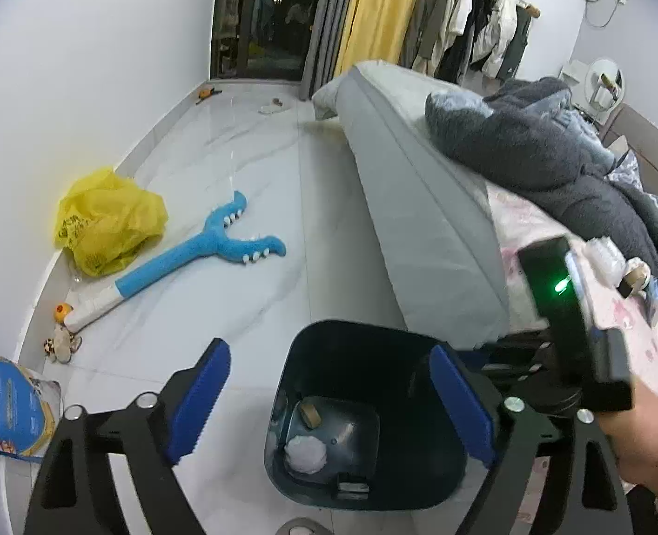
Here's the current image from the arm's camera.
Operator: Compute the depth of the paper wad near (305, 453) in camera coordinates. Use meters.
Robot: around 0.433 m
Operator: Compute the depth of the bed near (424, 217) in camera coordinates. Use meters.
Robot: around 0.435 m
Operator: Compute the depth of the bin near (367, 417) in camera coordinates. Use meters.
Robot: around 0.519 m
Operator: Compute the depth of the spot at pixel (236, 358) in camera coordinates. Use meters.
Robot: around 0.566 m
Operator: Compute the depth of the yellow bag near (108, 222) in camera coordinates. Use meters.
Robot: around 0.557 m
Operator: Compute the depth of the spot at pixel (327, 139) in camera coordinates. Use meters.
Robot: around 1.300 m
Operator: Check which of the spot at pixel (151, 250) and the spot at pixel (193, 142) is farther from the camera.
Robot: the spot at pixel (193, 142)
